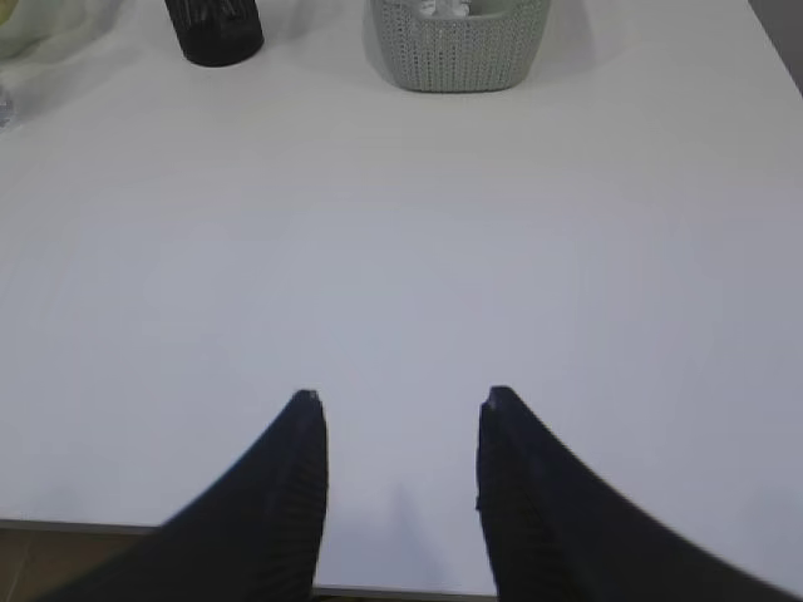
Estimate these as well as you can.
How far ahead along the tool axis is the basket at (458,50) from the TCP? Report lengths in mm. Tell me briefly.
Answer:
The basket at (458,50) is 429 mm ahead.
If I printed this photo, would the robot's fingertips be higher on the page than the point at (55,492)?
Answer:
Yes.
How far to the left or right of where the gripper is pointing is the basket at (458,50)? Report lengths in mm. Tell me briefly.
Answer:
Close to 57 mm to the right.
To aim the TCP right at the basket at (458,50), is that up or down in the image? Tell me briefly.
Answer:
Up, in the camera frame.
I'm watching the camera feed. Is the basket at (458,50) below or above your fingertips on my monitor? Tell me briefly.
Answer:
In the picture, the basket at (458,50) is above the fingertips.
